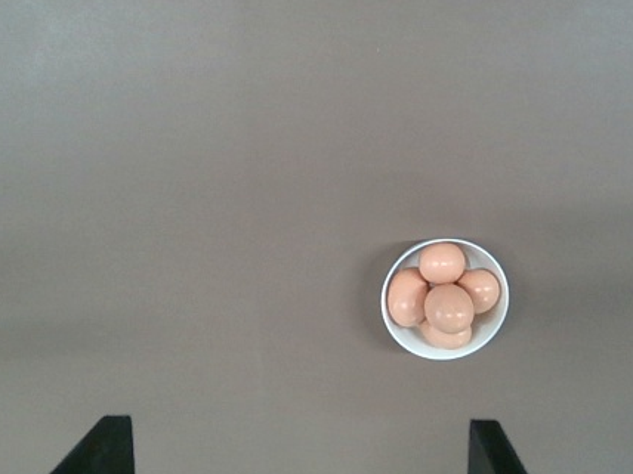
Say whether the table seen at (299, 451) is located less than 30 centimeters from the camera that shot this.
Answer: nope
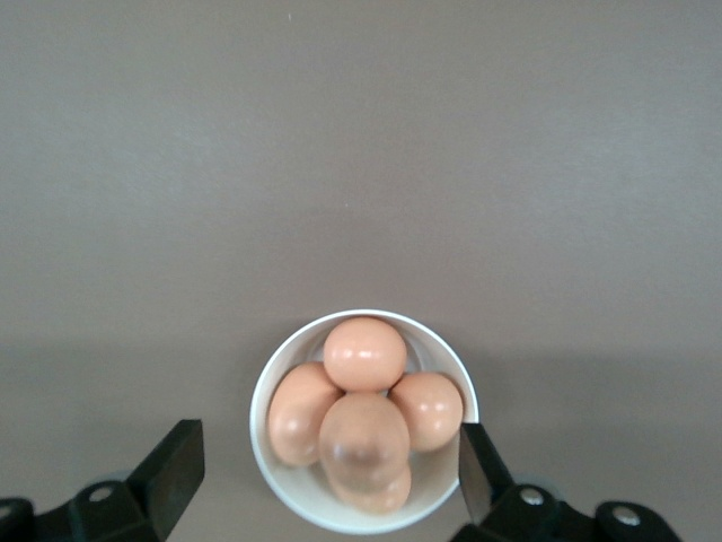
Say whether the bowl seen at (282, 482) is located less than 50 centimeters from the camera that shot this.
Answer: yep
